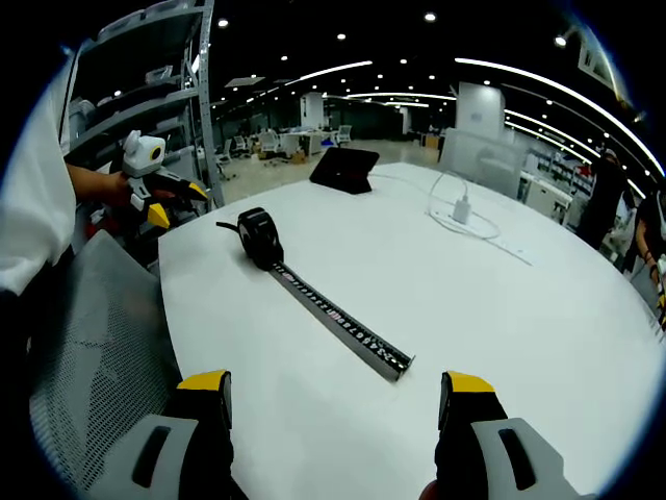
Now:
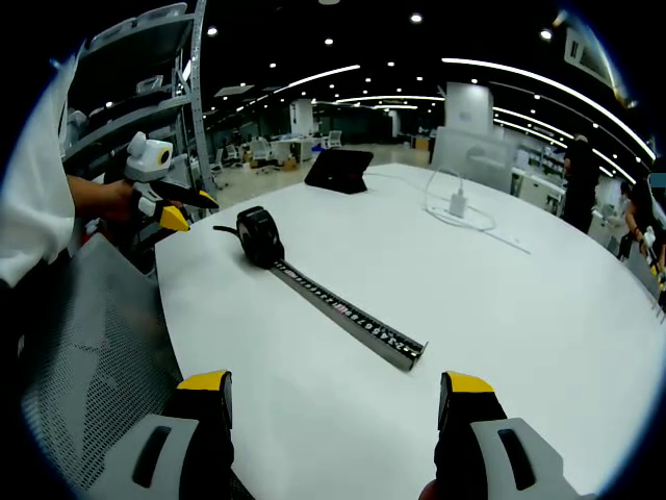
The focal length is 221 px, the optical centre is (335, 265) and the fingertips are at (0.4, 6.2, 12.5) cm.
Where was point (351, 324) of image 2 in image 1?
[343, 332]
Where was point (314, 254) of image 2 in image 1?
[313, 257]
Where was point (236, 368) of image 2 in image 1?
[234, 369]
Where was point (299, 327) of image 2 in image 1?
[293, 331]
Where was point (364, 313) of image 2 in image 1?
[357, 321]
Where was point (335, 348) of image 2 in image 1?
[326, 355]
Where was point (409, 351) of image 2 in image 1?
[397, 363]
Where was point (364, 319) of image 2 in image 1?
[356, 327]
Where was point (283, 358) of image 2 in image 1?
[277, 362]
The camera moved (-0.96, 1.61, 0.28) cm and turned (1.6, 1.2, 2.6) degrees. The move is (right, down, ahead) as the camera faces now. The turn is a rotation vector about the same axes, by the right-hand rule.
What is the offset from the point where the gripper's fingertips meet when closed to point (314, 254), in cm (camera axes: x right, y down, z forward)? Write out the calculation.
Match in image 1: (313, 257)
Lens distortion: small
Corrected for the turn = (313, 257) rotated by (-1.6, -1.2, -2.6) degrees = (308, 264)
Parallax in y = 264 - 254 = 10 px
Pixels from centre = 264 - 265 = -1 px
Depth = (focal length * move down - pixels from centre * move ahead) / parallax = (221 * 1.61 - (-1) * 0.28) / 10 = (355.81 - (-0.28)) / 10 = 356.09 / 10 = 35.6 cm
Right of the camera = (x - centre x) * depth / focal length = (314 - 335) * 35.6 / 221 = -3.4 cm
Down from the camera = (y - centre y) * depth / focal length = (254 - 265) * 35.6 / 221 = -1.8 cm
Offset = (right, down, depth) - fingertips = (-3.4, -1.8, 35.6) - (0.4, 6.2, 12.5) = (-3.8, -8.0, 23.1) cm
If I closed now, would that point be between the fingertips? no
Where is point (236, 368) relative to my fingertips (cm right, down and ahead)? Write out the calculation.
Match in image 1: (234, 369)
Lens distortion: too large to triangulate
Estimated depth: about 18.9 cm
Right of the camera: about -9.9 cm
Down from the camera: about 10.3 cm
Offset = (right, down, depth) - fingertips = (-9.9, 10.3, 18.9) - (0.4, 6.2, 12.5) = (-10.3, 4.1, 6.4) cm
If I closed now, would that point be between the fingertips? no
